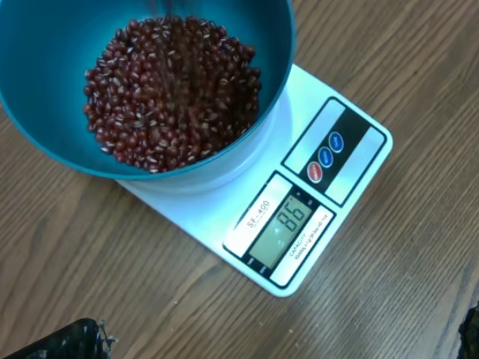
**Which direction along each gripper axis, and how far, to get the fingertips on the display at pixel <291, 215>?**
Right by 0.3 cm / down by 5.2 cm / forward by 17.1 cm.

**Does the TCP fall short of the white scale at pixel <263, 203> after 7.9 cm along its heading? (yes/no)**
Yes.

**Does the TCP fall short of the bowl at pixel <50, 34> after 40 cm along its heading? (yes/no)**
No.

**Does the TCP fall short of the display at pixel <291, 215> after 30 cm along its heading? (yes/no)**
No.

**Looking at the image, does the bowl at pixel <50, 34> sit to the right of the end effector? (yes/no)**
No.

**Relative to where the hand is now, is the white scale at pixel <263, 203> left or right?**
left

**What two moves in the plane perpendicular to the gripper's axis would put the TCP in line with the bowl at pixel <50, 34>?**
Left by 14.8 cm / up by 6.8 cm.

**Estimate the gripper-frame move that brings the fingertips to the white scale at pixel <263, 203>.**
Left by 1.6 cm / down by 4.4 cm / forward by 17.3 cm.

